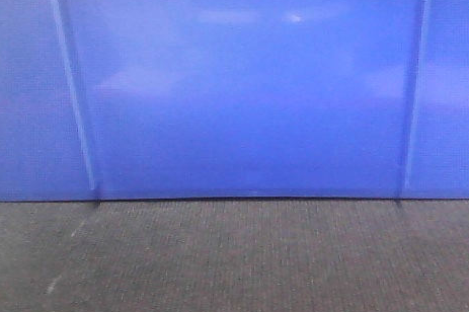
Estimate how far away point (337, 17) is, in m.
0.269
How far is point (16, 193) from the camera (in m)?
0.323
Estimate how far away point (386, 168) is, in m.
0.308
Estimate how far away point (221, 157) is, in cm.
30.6
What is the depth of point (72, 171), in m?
0.316
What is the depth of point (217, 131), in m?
0.298
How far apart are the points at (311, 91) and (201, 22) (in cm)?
7.3
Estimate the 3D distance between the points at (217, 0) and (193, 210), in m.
0.135
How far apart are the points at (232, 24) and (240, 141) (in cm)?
7.2
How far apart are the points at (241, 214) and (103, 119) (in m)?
0.103
